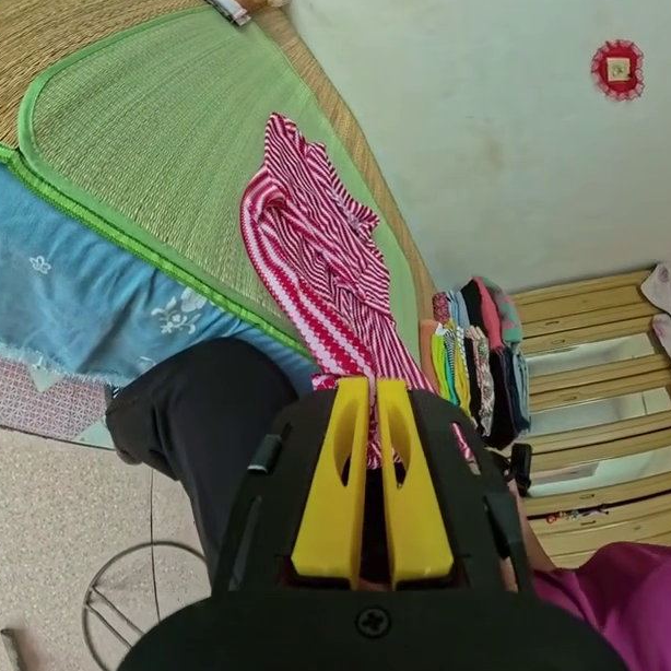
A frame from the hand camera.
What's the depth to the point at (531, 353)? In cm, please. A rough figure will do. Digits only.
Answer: 210
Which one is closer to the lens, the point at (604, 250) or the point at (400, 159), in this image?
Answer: point at (400, 159)
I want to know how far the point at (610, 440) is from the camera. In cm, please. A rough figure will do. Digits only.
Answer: 152
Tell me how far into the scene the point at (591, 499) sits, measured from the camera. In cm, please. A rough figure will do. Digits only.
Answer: 138
